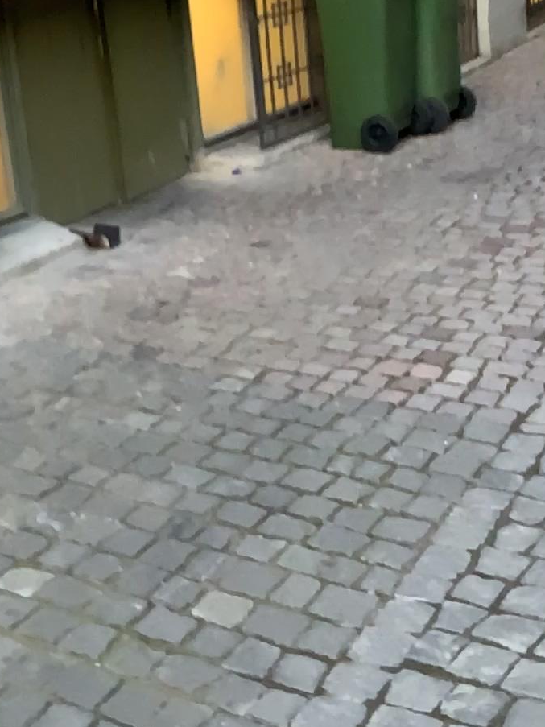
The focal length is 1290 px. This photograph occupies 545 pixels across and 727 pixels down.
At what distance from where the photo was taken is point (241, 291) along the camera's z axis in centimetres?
452

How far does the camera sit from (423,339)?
4.00m

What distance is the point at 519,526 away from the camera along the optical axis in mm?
2872

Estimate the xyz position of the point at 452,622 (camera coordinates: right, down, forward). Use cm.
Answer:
(34, 49, 253)

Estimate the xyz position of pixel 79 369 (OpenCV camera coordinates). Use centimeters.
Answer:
(-58, 2, 385)

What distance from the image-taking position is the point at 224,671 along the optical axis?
7.93 feet

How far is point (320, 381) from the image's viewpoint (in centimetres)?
372

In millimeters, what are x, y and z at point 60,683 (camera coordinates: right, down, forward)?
(-387, 580, 2392)

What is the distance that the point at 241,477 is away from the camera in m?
3.16

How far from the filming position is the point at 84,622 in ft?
8.47

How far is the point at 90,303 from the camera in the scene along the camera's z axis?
4436 mm

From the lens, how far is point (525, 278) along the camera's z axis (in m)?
4.49
